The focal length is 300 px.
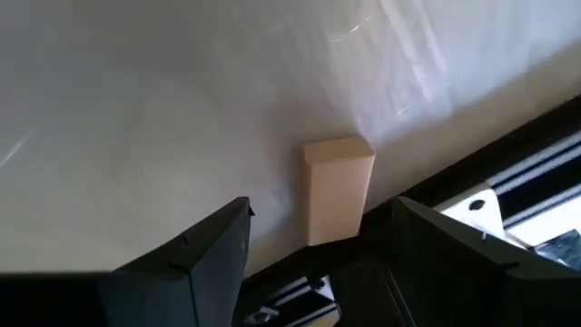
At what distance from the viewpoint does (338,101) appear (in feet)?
0.421

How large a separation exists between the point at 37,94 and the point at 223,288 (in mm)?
95

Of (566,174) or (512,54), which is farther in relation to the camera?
(566,174)

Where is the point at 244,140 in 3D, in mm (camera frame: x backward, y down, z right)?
(-133, -11, -20)

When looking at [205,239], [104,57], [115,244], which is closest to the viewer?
[205,239]

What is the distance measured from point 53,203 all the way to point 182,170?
0.062m

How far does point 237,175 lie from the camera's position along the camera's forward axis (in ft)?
0.478

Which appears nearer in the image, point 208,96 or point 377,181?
point 208,96

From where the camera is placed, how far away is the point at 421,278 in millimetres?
85

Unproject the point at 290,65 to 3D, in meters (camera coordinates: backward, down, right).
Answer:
(-0.114, -0.038, 0.000)

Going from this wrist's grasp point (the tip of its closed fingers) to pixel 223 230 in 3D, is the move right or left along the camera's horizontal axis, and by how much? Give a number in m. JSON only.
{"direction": "left", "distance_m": 0.028}

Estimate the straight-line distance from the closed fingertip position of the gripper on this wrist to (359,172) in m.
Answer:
0.032

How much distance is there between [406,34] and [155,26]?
0.091 m

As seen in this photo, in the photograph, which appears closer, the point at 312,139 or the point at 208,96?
the point at 208,96

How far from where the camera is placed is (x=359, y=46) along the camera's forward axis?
0.114m

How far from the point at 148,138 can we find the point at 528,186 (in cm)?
20.8

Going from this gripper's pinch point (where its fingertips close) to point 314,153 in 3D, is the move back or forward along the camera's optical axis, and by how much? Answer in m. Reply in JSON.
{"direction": "forward", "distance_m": 0.022}

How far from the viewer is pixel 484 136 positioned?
0.160 metres

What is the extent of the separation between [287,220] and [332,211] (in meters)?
0.041

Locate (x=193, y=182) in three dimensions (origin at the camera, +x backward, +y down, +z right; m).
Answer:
(-0.143, 0.008, -0.047)

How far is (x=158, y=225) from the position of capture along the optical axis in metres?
0.159

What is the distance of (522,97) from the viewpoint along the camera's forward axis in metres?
0.147

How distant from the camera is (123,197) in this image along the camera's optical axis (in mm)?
142

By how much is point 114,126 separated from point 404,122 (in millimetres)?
128

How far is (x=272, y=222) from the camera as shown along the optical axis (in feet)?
0.574

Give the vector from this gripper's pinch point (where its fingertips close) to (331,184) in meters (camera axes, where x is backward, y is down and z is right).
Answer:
(-0.023, -0.010, 0.008)

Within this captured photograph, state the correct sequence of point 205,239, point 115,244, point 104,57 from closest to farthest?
1. point 205,239
2. point 104,57
3. point 115,244
